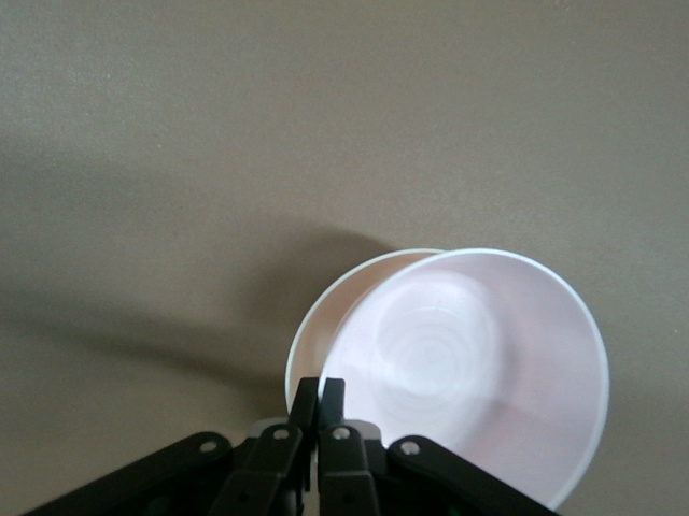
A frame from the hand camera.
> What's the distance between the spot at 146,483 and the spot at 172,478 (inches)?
about 0.2 in
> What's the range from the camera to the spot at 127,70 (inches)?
about 7.5 in
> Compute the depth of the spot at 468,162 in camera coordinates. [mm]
about 225 mm
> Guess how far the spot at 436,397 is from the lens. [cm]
about 20.3 cm
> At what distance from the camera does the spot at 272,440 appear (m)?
about 0.116 m
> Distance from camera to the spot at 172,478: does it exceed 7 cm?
yes
